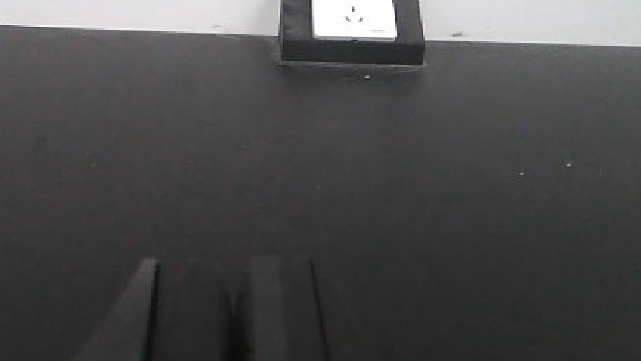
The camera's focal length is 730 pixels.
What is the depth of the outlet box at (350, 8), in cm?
76.7
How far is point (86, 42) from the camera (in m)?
0.789
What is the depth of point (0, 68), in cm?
70.4
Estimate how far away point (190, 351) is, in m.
0.094
